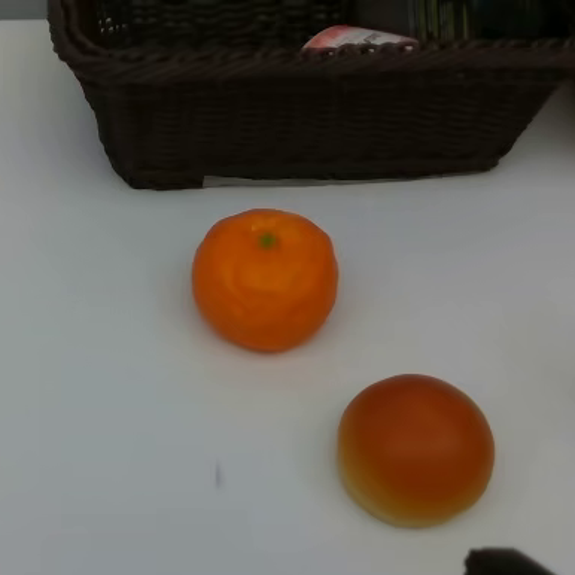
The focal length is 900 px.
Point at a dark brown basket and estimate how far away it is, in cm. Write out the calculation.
Location: (322, 128)
Opposite edges: (85, 95), (550, 95)
Size in the image = 550 - 85 = 465 px
Actual size ≈ 23.2 cm
Depth = focal length × actual size / size in the image = 900 × 23.2 / 465 = 44.9 cm
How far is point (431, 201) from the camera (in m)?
0.501
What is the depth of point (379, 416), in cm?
37.0
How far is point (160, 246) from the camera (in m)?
0.478
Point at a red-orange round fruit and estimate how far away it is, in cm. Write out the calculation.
Location: (414, 450)
Opposite edges: (337, 450), (493, 450)
Size in the image = 493 - 337 = 156 px
Actual size ≈ 6.1 cm
Depth = focal length × actual size / size in the image = 900 × 6.1 / 156 = 35.2 cm
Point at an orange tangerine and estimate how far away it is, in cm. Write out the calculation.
Location: (262, 280)
Opposite edges: (192, 280), (337, 280)
Size in the image = 337 - 192 = 145 px
Actual size ≈ 6.8 cm
Depth = focal length × actual size / size in the image = 900 × 6.8 / 145 = 42.2 cm
